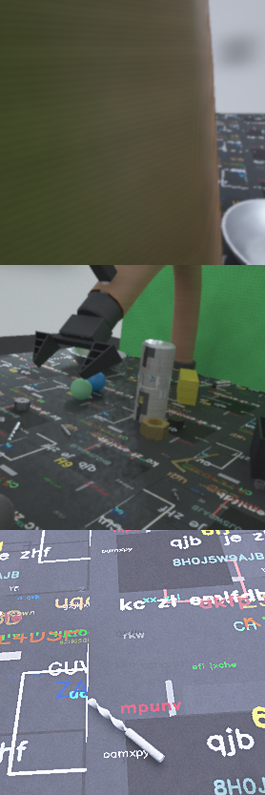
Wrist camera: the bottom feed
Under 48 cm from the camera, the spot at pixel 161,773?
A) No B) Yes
B)
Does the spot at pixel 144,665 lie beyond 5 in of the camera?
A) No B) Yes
B)
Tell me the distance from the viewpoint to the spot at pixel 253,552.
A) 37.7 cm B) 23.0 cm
A)
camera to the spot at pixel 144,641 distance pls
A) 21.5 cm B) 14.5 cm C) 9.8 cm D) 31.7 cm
D)
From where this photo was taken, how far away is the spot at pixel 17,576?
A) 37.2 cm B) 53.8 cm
A)
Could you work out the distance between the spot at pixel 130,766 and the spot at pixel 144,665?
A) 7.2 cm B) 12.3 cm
A)
